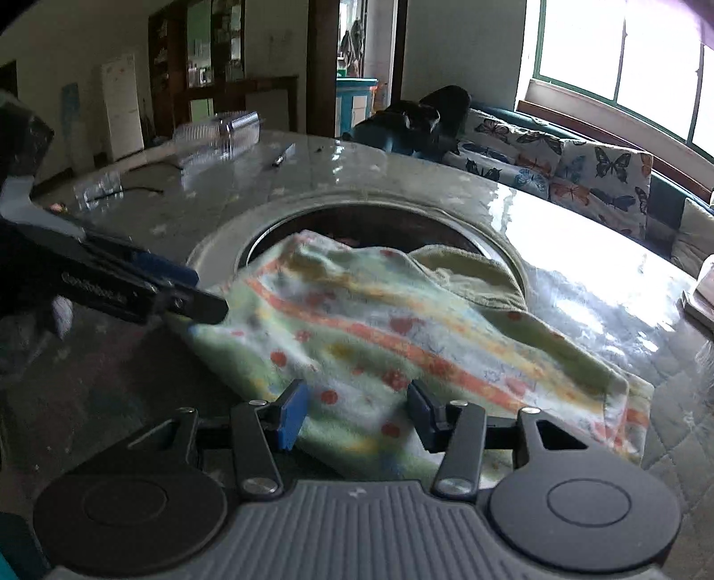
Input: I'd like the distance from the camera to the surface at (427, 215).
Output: ~37.6 cm
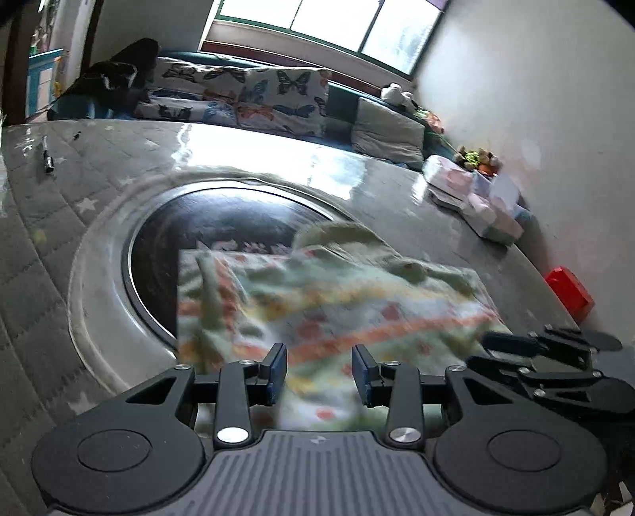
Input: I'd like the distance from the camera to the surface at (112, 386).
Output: ~12.7 cm
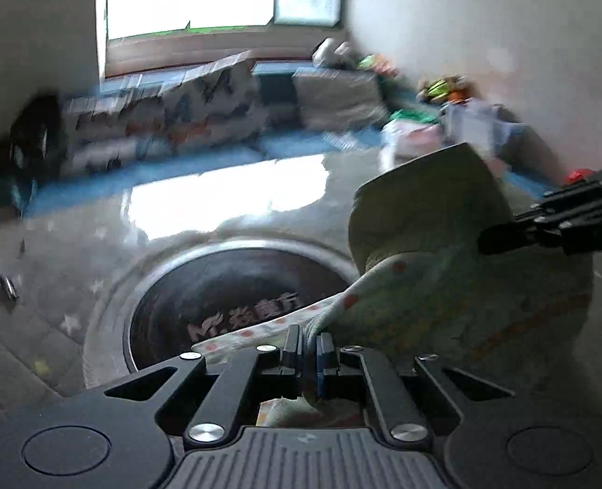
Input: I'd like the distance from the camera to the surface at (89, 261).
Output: ~36.0 cm
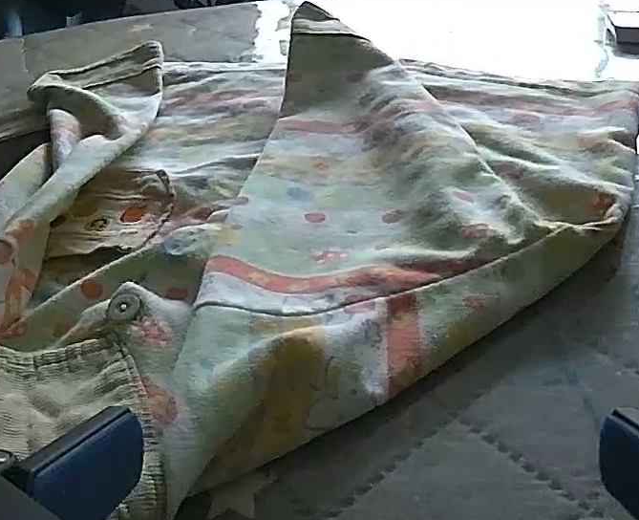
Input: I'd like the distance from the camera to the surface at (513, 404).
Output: ~21.5 cm
